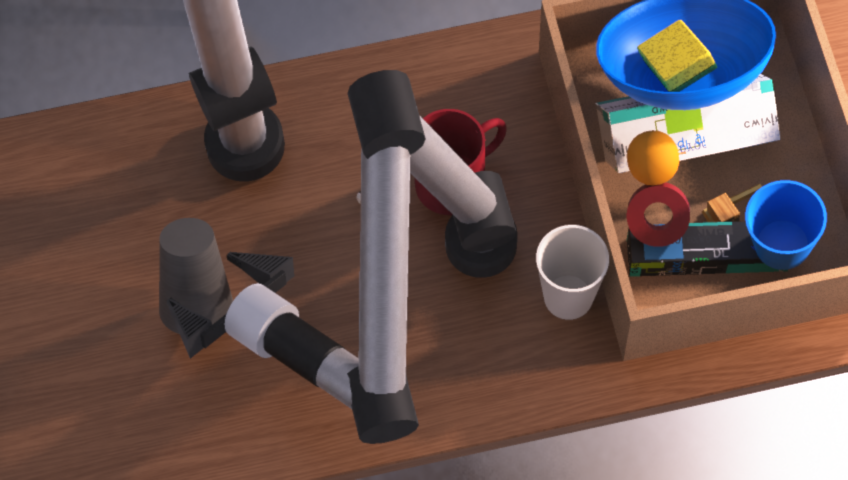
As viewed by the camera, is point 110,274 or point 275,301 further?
point 110,274

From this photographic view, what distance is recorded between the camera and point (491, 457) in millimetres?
2966

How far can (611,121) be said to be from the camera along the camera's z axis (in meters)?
2.311

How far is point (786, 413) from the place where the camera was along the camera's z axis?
2983 mm

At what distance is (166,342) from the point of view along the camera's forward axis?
7.609 feet

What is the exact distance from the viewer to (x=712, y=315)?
222.7 centimetres

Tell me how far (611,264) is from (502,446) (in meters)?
0.237

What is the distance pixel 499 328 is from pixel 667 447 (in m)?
0.728

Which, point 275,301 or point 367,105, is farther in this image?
point 275,301

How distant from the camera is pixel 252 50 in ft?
7.443

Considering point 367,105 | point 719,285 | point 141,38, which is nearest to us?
point 367,105

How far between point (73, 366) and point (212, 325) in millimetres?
213

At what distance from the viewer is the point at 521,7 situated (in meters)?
3.265

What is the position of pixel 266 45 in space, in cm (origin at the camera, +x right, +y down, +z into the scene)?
(-24.6, -30.4, 324.8)

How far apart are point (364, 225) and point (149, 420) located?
403 millimetres

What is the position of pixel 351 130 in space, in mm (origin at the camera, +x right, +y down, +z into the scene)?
(-85, -128, 2422)

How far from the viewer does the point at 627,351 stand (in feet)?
7.455
